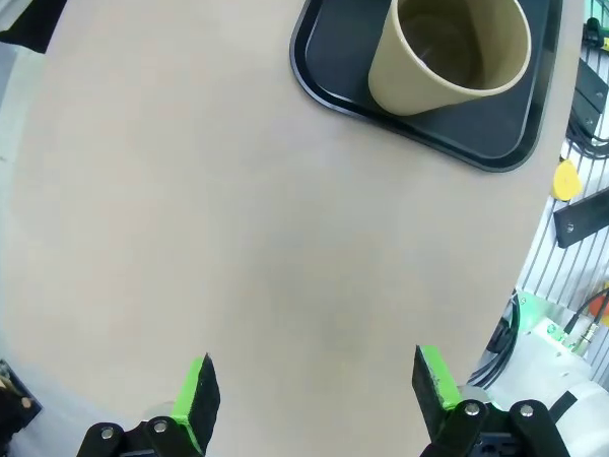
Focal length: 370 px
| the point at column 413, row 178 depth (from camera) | 0.338 meters. |
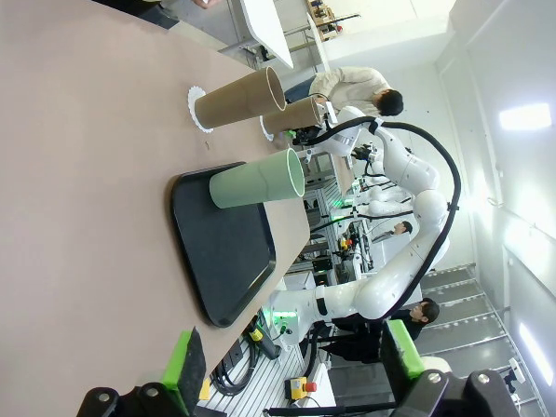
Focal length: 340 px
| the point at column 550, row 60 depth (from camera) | 1.860 meters. |
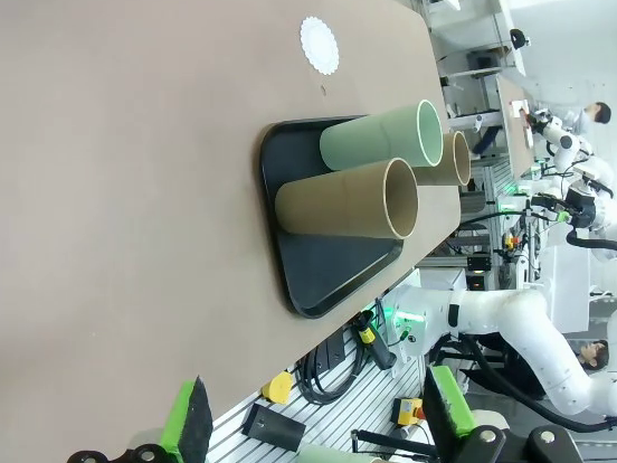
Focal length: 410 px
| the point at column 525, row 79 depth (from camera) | 4.418 meters. |
